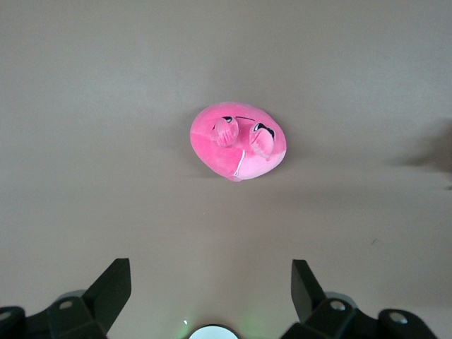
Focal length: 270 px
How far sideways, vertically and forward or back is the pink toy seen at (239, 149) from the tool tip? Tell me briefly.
Roughly 28 millimeters right, 75 millimeters up and 318 millimeters forward.
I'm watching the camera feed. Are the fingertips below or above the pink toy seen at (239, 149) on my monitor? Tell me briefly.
The fingertips appear below the pink toy seen at (239, 149) in the 2D image.
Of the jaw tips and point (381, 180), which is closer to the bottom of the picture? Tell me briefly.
The jaw tips are nearer the bottom of the picture than point (381, 180).
